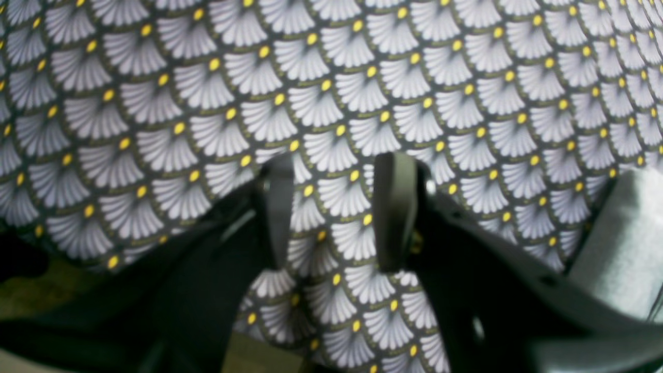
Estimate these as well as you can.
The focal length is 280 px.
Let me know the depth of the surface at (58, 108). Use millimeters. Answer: 148 mm
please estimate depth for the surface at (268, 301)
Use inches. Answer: 6.2 in
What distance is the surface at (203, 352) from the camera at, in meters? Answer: 0.070 m
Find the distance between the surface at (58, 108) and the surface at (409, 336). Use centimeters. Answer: 23.3 cm
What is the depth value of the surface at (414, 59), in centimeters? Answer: 16.7 cm
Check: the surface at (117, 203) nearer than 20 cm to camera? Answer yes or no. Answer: yes
